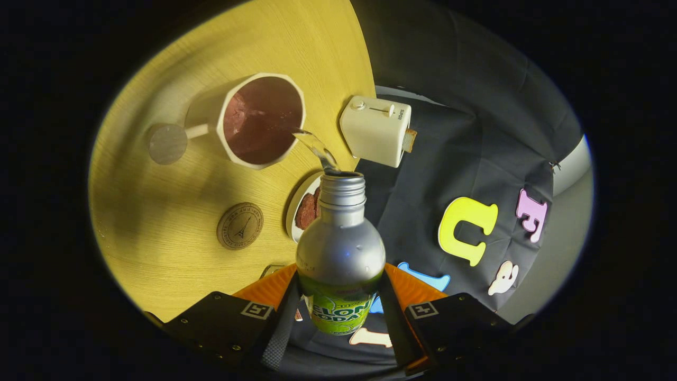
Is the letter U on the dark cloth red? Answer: No, the U is yellow.
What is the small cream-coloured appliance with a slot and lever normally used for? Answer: Toasting bread
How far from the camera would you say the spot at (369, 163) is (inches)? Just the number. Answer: 29.6
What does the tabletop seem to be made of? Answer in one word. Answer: Wood
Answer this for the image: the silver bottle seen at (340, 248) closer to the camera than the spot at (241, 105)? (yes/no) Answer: Yes
